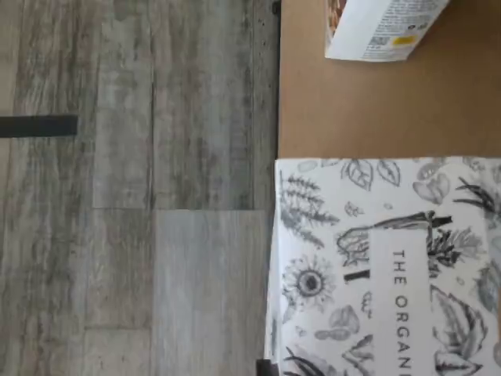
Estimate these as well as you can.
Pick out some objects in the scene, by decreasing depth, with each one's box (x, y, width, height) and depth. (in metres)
- black strip: [0, 115, 78, 23]; 0.406 m
- white food package: [326, 0, 123, 62]; 0.291 m

